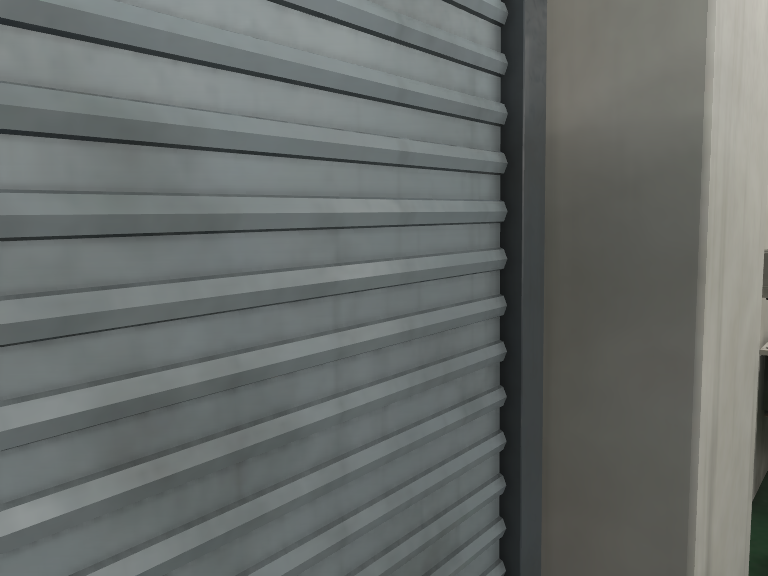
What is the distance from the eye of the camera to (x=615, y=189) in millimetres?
1098

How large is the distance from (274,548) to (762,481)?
3985 millimetres

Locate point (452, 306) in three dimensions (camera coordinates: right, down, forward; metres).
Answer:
(0.098, 0.026, 0.904)

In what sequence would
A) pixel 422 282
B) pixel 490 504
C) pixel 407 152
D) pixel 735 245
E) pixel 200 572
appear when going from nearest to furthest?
pixel 200 572 → pixel 407 152 → pixel 422 282 → pixel 490 504 → pixel 735 245

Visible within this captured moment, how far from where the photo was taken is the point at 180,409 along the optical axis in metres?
0.570

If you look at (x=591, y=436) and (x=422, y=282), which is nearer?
(x=422, y=282)

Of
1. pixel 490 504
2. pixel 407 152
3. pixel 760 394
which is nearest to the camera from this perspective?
pixel 407 152

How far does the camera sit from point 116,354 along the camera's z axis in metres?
0.520

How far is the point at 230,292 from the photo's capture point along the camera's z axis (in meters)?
0.591

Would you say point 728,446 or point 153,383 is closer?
point 153,383

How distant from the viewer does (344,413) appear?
0.726 meters

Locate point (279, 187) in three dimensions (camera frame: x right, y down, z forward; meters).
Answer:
(-0.106, -0.102, 0.646)

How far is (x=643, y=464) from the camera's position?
1.114m

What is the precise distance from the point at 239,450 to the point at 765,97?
4.457 ft

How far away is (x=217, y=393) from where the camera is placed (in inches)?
23.65

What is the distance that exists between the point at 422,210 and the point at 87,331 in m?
0.453

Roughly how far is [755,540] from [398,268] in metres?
3.170

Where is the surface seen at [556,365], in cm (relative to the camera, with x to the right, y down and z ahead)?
(32.6, 14.6, 119.9)

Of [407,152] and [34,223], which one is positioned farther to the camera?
[407,152]

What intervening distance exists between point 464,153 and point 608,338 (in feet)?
1.523

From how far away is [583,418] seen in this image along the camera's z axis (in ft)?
3.856

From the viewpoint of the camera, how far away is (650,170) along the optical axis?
1059mm

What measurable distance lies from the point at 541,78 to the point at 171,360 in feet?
2.429
